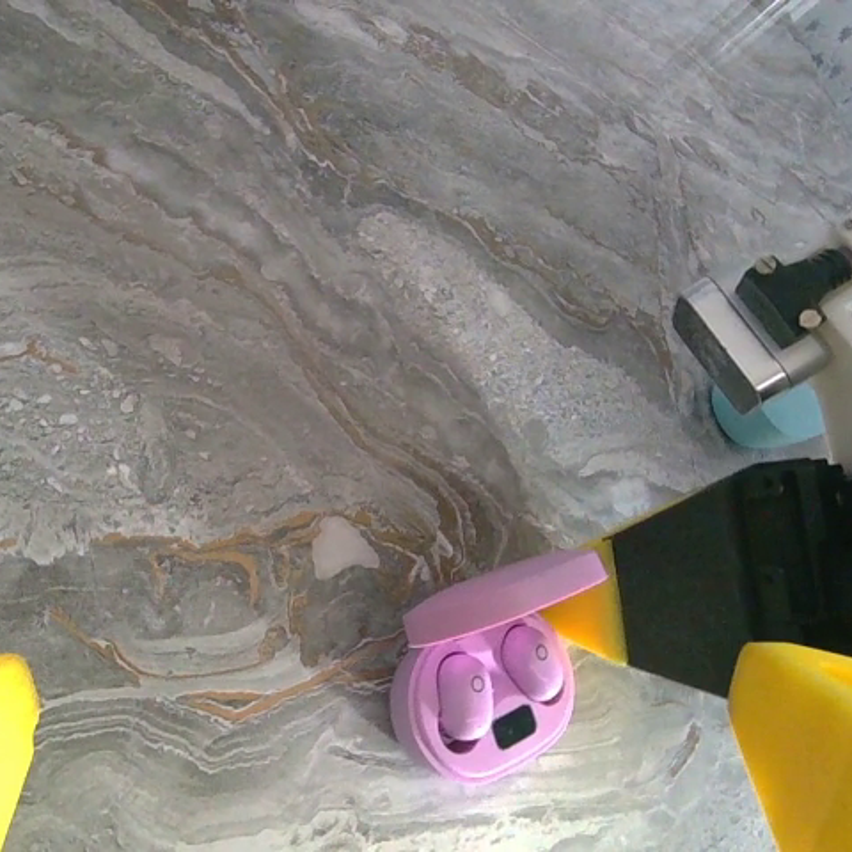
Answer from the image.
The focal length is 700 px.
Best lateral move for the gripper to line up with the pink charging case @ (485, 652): right.
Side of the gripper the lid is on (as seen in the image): right
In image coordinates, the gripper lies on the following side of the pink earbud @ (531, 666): left.
